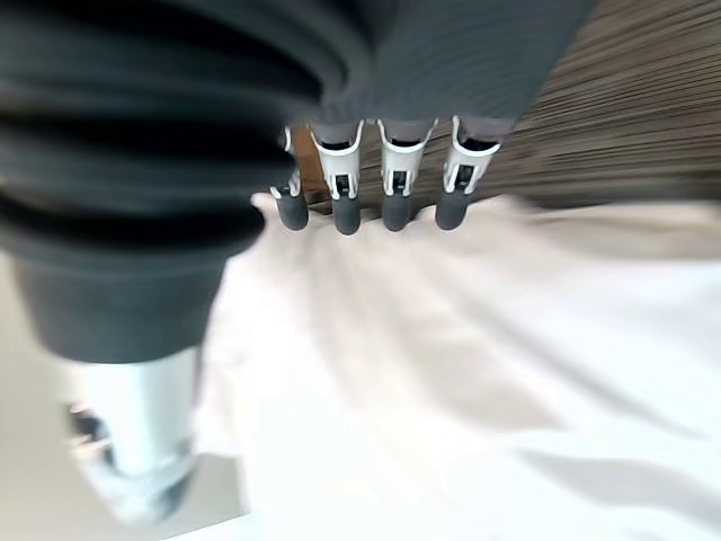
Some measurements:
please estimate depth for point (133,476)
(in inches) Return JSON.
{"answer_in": 4.5}

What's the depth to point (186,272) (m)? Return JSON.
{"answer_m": 0.066}

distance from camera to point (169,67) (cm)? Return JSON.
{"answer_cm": 4.6}

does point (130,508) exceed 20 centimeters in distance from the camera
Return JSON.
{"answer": false}

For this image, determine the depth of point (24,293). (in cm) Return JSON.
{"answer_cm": 6.5}

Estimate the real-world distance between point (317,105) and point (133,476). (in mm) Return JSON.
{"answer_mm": 123}

